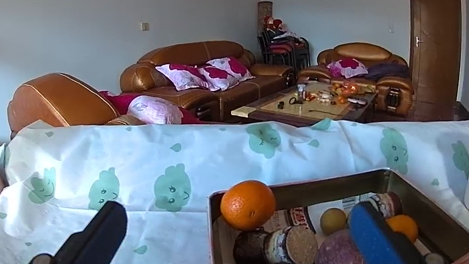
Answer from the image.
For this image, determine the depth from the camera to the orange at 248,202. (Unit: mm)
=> 210 mm
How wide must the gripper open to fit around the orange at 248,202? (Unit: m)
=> 0.044 m
